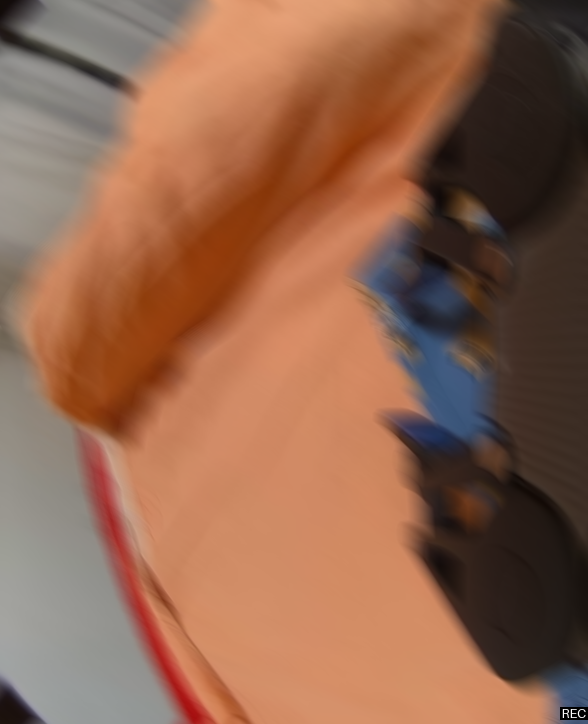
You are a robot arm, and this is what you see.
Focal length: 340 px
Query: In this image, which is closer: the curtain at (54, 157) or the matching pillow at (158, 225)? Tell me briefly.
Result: The nearer one is the matching pillow.
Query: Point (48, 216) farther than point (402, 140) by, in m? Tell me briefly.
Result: Roughly 1.129 m farther from the camera.
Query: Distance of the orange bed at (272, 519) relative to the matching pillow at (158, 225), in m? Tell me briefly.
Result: They're about 0.221 m apart.
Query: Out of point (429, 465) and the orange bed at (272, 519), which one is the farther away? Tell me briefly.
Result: The orange bed at (272, 519), I'd say.
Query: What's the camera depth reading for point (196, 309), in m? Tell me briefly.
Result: Close to 0.284 m.
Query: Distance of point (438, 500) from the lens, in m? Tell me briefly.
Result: It's roughly 0.092 m from the lens.
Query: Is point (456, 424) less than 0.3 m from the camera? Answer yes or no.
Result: yes
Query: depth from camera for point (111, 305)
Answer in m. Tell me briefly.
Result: It's about 0.240 m away.
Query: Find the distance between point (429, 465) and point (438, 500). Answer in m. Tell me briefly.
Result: It comes to 0.014 m.
